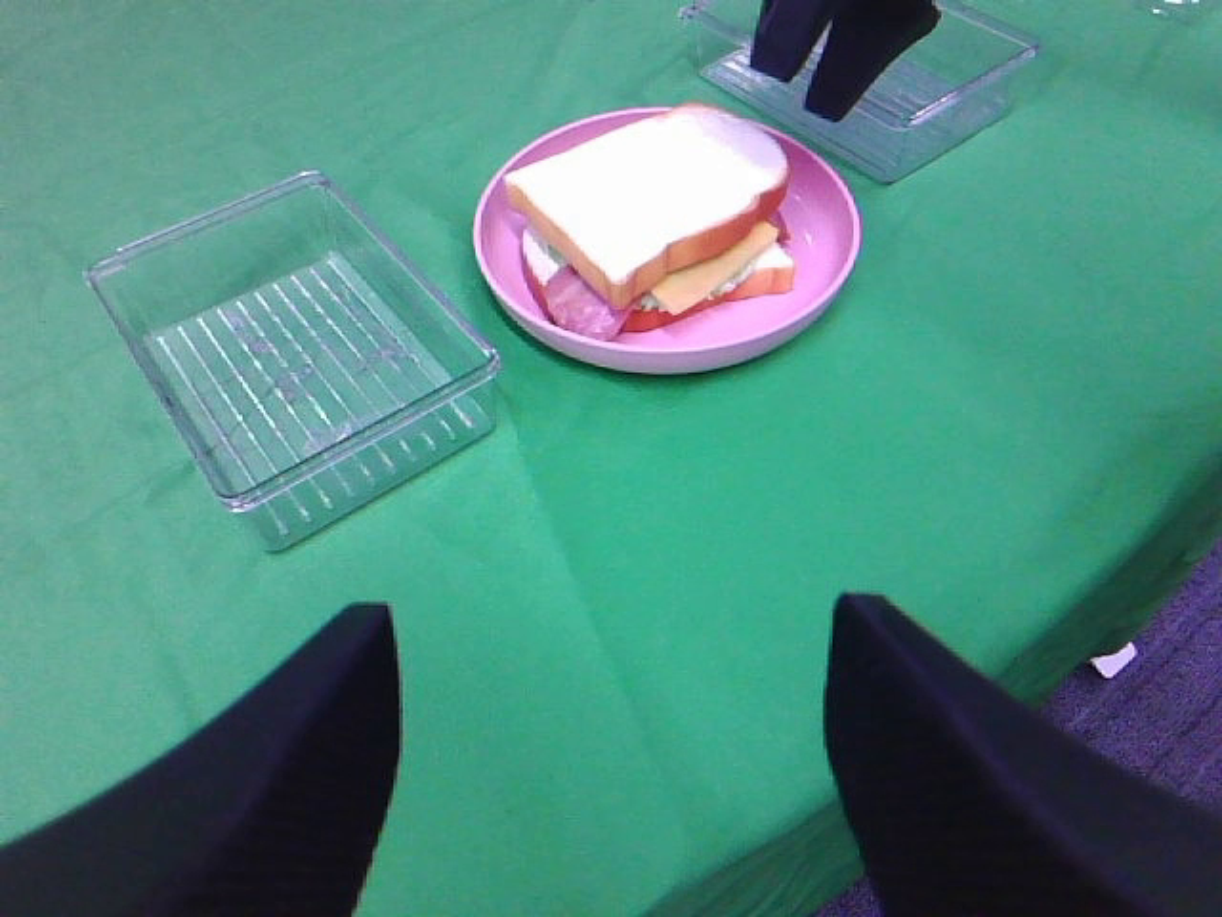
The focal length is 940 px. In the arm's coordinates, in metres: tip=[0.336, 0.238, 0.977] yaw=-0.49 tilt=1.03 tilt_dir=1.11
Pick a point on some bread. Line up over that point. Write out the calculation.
Bread: at (690, 172)
Where the gripper would land: below the picture
Error right in the picture ≈ 0.039 m
Error up in the picture ≈ 0.362 m
Picture right, in the arm's axes = (cos(yaw), sin(yaw)) = (cos(-0.49), sin(-0.49)) = (0.882, -0.471)
Picture up, in the arm's axes = (-sin(yaw), cos(yaw)) = (0.471, 0.882)
Move = error right × picture right + error up × picture up = 0.039 × (0.882, -0.471) + 0.362 × (0.471, 0.882) = (0.205, 0.301) m
Target = tip + move = (0.336, 0.238) + (0.205, 0.301) = (0.541, 0.539) m
Length of the move = √(0.205² + 0.301²) = 0.364 m
Already lined up (within 0.02 m)? 0.364 ≥ 0.02, so no
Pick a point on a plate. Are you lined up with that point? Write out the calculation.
Plate: at (732, 333)
Where the gripper would land: below the picture
Error right in the picture ≈ 0.059 m
Error up in the picture ≈ 0.290 m
Picture right, in the arm's axes = (cos(yaw), sin(yaw)) = (cos(-0.49), sin(-0.49)) = (0.882, -0.471)
Picture up, in the arm's axes = (-sin(yaw), cos(yaw)) = (0.471, 0.882)
Move = error right × picture right + error up × picture up = 0.059 × (0.882, -0.471) + 0.290 × (0.471, 0.882) = (0.189, 0.228) m
Target = tip + move = (0.336, 0.238) + (0.189, 0.228) = (0.525, 0.466) m
Length of the move = √(0.189² + 0.228²) = 0.296 m
Lined up (within 0.02 m)? 0.296 ≥ 0.02, so no
